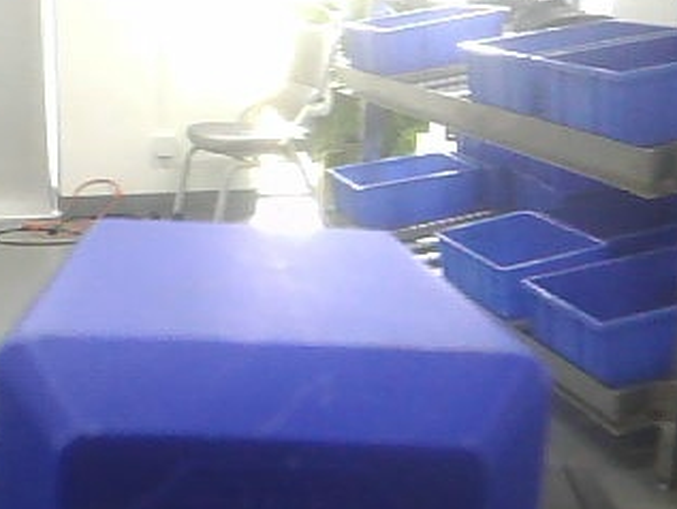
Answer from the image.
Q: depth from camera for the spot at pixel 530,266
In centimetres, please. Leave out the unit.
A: 262.3
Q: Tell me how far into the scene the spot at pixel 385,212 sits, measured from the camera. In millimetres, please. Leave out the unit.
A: 3496
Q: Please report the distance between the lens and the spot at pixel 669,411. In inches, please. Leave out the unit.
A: 91.8
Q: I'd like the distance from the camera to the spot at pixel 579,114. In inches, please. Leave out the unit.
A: 94.5
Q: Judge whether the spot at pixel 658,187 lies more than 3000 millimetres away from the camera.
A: Nope.
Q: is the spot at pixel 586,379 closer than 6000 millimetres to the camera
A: Yep.
